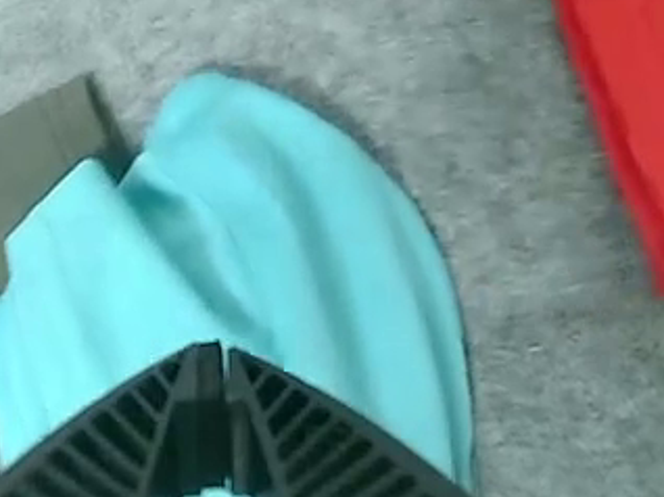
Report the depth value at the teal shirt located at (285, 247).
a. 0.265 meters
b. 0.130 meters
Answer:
a
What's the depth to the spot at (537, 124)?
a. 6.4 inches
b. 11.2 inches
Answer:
b
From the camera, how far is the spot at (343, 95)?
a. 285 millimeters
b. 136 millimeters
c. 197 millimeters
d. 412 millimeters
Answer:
a
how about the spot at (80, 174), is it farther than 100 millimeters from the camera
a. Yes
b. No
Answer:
a
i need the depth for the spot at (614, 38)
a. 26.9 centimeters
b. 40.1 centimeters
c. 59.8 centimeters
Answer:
a
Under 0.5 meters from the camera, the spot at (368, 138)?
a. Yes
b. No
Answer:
a
